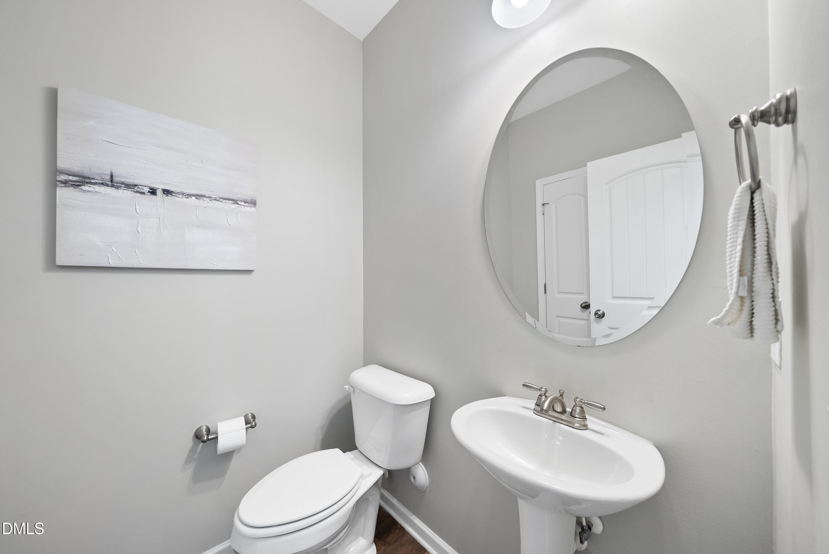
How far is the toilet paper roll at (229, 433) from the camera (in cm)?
119.0
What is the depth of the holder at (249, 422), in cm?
120.6
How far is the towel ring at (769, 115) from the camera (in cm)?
48.1
